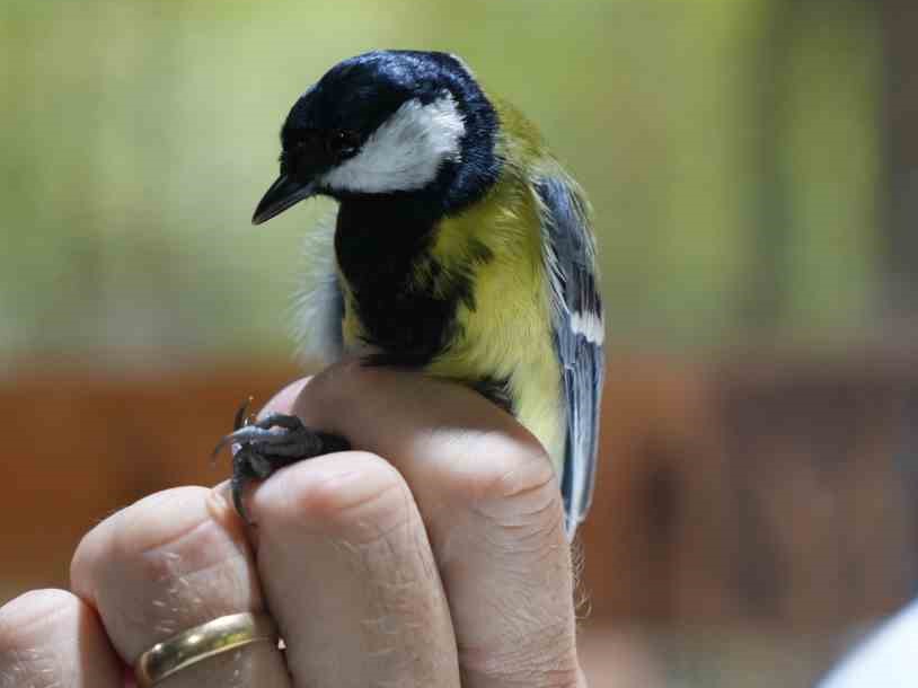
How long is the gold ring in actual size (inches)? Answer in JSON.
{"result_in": 0.8}
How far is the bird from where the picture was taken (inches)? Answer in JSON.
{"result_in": 13.8}
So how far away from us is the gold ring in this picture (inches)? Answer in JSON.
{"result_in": 12.7}
